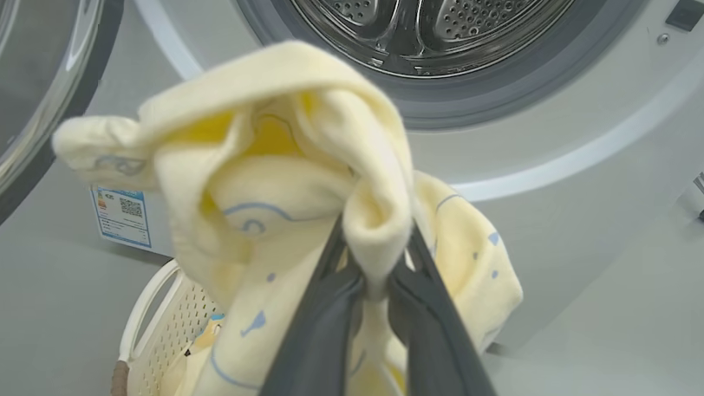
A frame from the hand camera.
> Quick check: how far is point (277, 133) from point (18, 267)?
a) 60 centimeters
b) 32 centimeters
a) 60 centimeters
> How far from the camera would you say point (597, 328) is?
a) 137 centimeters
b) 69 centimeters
b) 69 centimeters
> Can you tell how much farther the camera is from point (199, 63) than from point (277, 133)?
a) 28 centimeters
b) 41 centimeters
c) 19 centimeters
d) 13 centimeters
a) 28 centimeters
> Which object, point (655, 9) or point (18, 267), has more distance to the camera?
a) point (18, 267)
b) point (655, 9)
a) point (18, 267)
